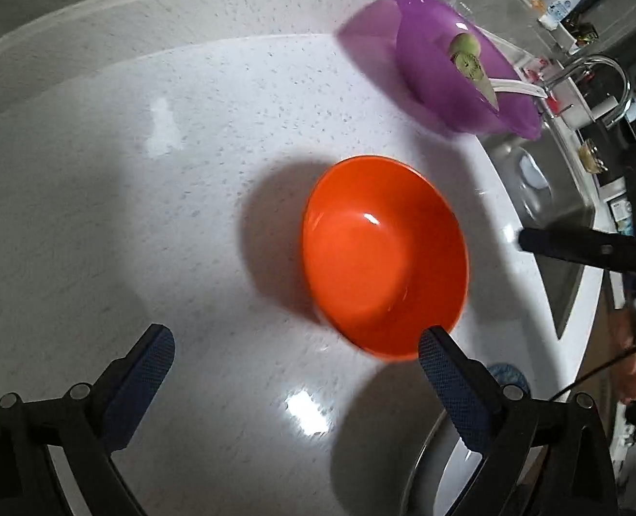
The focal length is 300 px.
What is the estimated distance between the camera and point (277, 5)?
194 millimetres

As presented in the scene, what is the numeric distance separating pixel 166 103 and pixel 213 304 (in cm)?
14.8

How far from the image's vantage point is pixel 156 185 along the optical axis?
6.42 inches

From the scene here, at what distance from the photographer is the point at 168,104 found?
17.7 centimetres

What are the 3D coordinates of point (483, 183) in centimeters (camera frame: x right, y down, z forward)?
(19.4, -8.6, 30.5)

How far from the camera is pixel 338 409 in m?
0.177

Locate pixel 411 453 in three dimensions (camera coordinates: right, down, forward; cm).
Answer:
(7.5, 15.1, 19.0)

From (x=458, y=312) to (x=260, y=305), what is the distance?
0.411ft

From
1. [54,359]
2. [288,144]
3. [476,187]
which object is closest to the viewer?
[54,359]

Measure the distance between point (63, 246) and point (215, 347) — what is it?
0.113 metres

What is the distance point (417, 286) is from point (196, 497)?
0.208m

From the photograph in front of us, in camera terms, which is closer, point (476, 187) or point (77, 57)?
point (77, 57)

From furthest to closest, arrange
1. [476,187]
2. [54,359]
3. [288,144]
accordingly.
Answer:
[476,187] → [288,144] → [54,359]

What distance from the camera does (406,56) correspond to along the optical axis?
0.252 metres

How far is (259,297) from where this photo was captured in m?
0.175

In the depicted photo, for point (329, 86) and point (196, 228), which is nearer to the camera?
point (196, 228)

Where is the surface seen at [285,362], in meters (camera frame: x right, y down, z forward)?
(-0.019, 0.063, 0.172)

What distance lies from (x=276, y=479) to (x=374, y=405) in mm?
83

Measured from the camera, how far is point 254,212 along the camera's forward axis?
18.6cm

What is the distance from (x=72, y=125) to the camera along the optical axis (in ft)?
0.468

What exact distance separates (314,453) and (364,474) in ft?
0.153

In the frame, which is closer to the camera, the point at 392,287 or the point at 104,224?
the point at 104,224

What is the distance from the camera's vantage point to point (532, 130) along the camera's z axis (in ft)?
0.881
